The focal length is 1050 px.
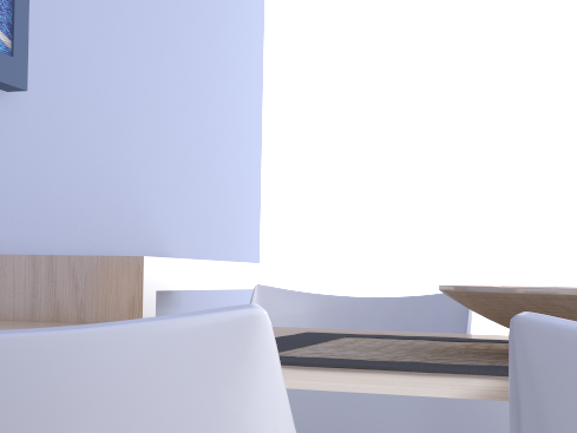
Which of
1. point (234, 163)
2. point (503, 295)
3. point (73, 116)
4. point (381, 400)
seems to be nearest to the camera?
point (381, 400)

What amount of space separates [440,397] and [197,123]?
8.72 ft

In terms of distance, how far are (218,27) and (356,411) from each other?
290cm

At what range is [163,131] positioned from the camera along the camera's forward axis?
3.12m

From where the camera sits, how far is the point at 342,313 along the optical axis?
2146 millimetres

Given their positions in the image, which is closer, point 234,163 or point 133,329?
point 133,329

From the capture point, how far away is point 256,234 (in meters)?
4.02

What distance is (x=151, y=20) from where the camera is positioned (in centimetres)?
304

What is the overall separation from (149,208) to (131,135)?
0.24 metres

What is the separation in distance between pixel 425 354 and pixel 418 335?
1.52 feet

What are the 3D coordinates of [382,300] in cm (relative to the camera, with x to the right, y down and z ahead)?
(19, 17, 213)

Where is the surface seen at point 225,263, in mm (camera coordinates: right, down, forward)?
(-136, 103, 2265)

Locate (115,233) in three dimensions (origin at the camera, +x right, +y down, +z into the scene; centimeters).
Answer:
(-47, 4, 279)

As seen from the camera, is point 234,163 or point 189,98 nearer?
point 189,98

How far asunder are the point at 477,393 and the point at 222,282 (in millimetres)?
1427

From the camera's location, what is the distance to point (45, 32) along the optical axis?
7.97 feet

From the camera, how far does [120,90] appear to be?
283cm

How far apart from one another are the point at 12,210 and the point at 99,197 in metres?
0.44

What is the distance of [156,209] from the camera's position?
10.1ft

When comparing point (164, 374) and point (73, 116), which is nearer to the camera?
point (164, 374)

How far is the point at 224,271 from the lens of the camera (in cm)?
226

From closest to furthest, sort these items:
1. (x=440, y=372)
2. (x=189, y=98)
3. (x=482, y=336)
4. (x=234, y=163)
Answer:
(x=440, y=372), (x=482, y=336), (x=189, y=98), (x=234, y=163)

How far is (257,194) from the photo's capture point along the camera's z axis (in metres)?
4.03
